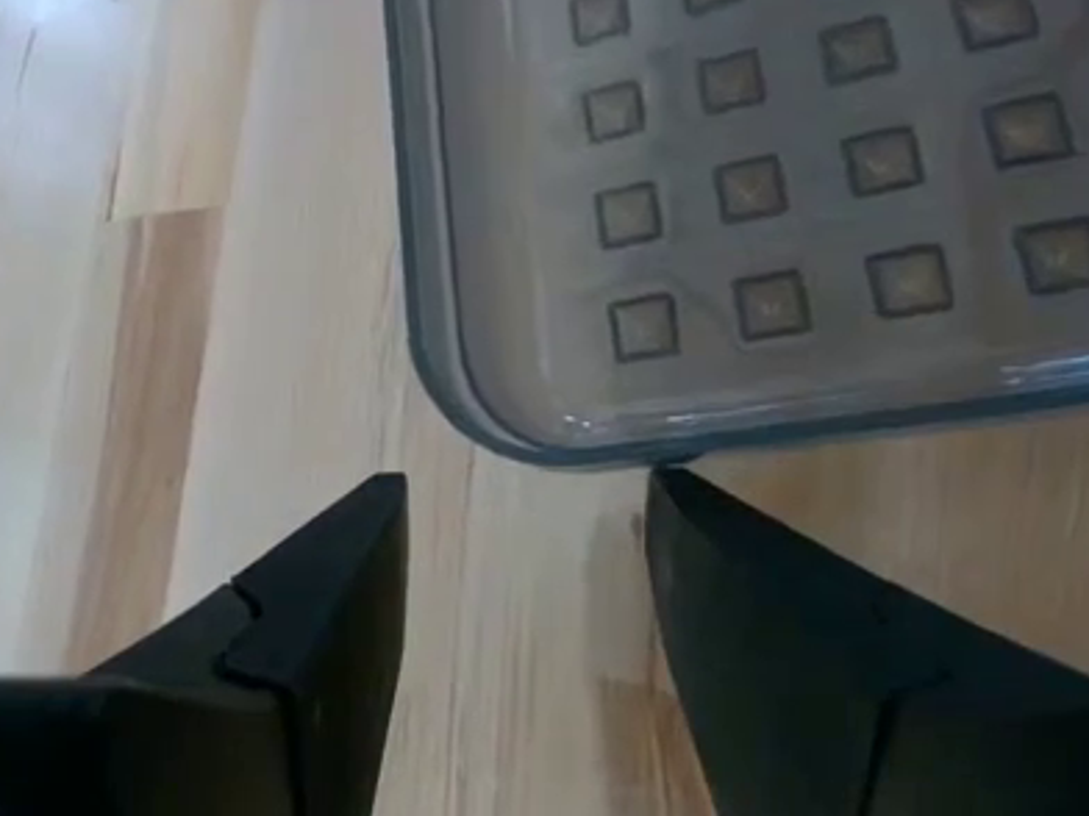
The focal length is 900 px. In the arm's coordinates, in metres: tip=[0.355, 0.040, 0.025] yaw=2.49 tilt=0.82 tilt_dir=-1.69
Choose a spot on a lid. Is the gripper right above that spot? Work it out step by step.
Lid: pixel (862, 115)
Going straight down, the gripper lands at: (623, 546)
Error right in the picture ≈ 0.042 m
Error up in the picture ≈ 0.054 m
Picture right, in the arm's axes = (cos(yaw), sin(yaw)) = (cos(2.49), sin(2.49)) = (-0.795, 0.606)
Picture up, in the arm's axes = (-sin(yaw), cos(yaw)) = (-0.606, -0.795)
Move = error right × picture right + error up × picture up = 0.042 × (-0.795, 0.606) + 0.054 × (-0.606, -0.795) = (-0.066, -0.017) m
New position = tip + move = (0.355, 0.040) + (-0.066, -0.017) = (0.289, 0.023) m
Distance to move = √((-0.066)² + (-0.017)²) = 0.068 m
Lined up (within 0.02 m)? 0.068 ≥ 0.02, so no
